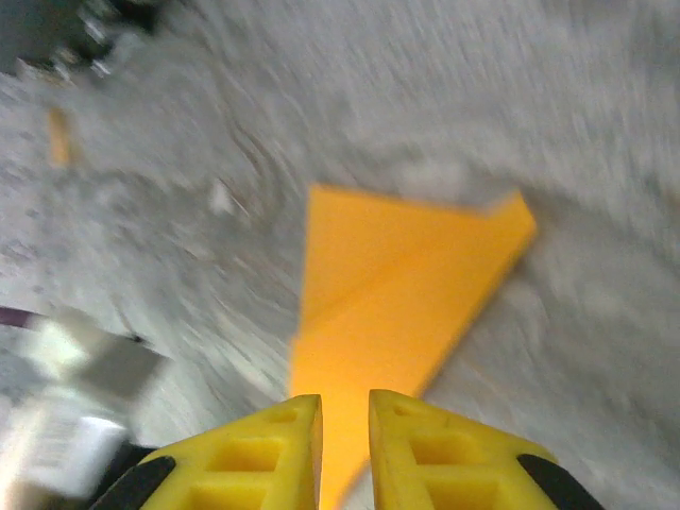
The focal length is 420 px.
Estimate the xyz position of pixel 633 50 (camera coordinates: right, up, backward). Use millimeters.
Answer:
(63, 44, -89)

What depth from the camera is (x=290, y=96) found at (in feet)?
0.573

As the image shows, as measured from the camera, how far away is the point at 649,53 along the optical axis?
8.7 cm

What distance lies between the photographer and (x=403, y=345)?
0.138m

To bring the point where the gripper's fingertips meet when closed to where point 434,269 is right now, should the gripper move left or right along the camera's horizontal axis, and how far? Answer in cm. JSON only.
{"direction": "right", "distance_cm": 2.7}

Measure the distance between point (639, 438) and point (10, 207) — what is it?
0.764 metres

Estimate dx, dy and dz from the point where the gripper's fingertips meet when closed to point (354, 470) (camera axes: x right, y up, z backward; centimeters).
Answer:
(0.4, -4.8, -6.6)

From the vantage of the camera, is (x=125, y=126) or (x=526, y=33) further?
(x=125, y=126)

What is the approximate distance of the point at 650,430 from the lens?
9.1cm

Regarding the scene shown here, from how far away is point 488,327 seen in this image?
0.117 m

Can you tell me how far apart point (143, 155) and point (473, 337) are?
0.276 metres

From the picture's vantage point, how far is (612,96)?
0.092 metres

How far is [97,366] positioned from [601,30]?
0.578ft

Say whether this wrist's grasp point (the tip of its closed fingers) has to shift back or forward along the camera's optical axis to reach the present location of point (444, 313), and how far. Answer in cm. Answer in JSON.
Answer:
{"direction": "forward", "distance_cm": 3.3}

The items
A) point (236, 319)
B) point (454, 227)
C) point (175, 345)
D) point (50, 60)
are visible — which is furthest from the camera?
point (50, 60)

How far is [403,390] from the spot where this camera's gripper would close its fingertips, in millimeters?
51

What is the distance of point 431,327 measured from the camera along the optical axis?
130 mm

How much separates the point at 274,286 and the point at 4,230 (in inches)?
24.41

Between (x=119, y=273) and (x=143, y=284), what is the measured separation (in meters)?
0.062

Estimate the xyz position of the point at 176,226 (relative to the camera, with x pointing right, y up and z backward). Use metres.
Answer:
(-0.107, 0.019, -0.268)

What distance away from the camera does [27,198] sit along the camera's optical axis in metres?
0.618

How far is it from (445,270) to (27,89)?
742 mm

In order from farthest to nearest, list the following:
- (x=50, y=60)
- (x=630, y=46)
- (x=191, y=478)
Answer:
(x=50, y=60)
(x=630, y=46)
(x=191, y=478)

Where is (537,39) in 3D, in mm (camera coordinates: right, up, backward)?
(49, 54, -103)

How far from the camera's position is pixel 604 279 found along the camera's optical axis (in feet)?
0.314

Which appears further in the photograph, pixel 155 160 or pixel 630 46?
pixel 155 160

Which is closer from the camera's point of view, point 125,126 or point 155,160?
point 155,160
